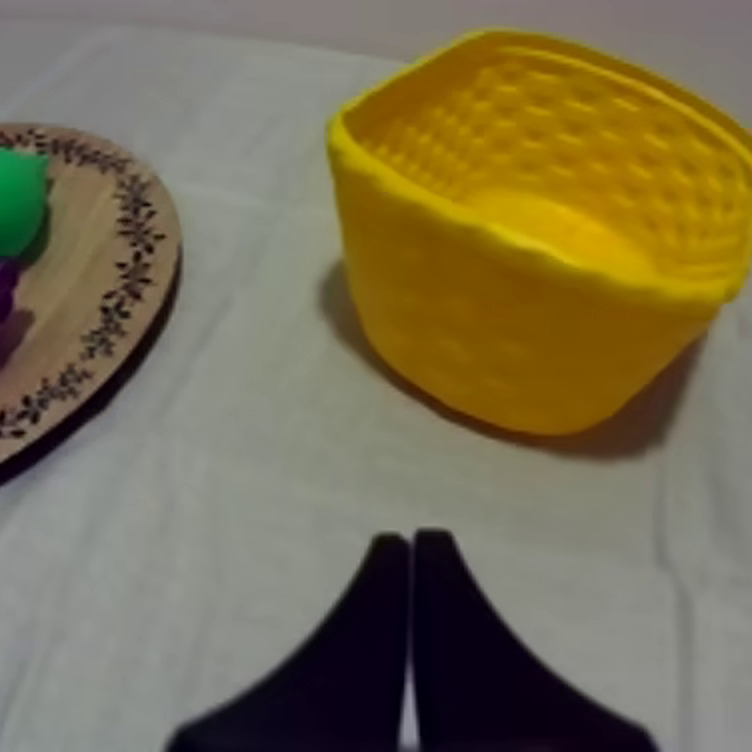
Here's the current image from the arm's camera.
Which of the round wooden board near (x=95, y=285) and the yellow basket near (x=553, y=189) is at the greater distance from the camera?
The yellow basket.

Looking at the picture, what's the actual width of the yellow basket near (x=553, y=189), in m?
Approximately 0.159 meters.

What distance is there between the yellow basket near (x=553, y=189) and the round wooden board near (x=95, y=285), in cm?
Approximately 27.7 centimeters.

